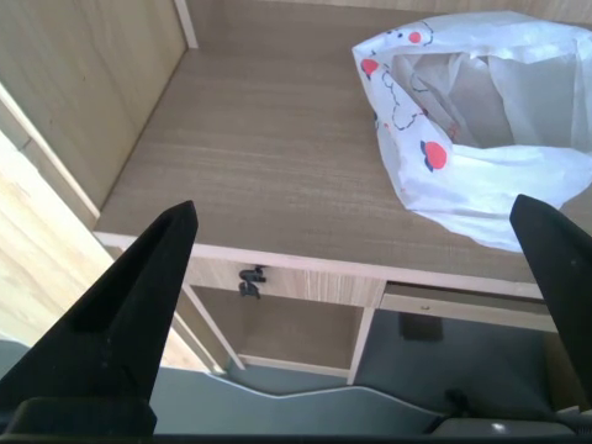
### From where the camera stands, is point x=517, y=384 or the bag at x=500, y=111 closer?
The bag at x=500, y=111.

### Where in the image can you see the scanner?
Not visible.

